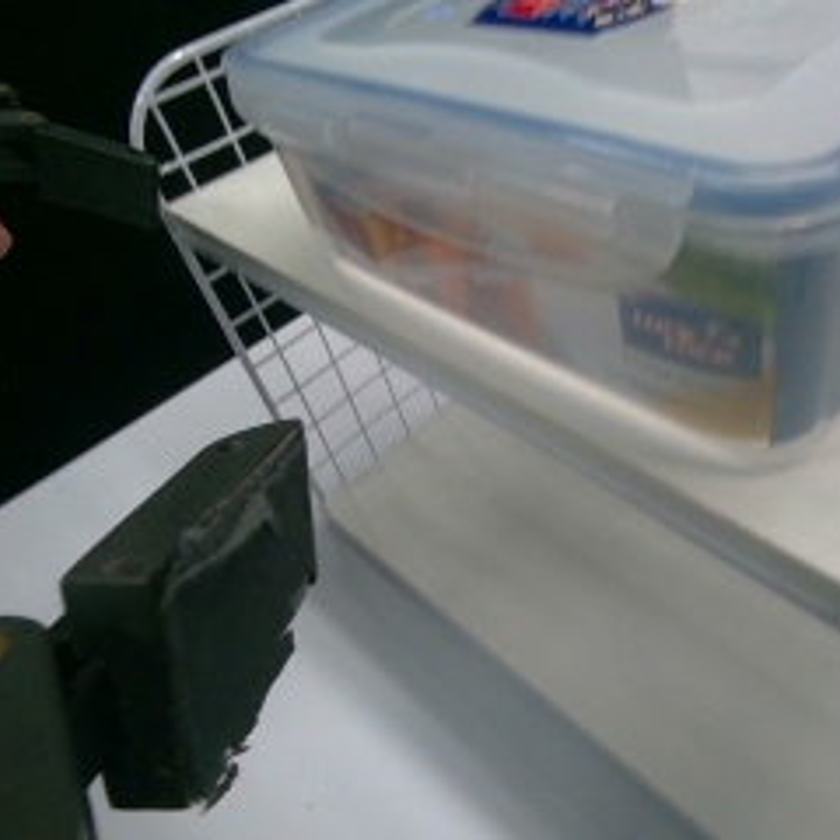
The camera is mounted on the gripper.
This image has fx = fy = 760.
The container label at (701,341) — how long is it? 2.9 centimeters, roughly.
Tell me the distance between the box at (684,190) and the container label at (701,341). 3.4 centimeters or so.
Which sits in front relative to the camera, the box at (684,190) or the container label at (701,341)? The box sits closer.
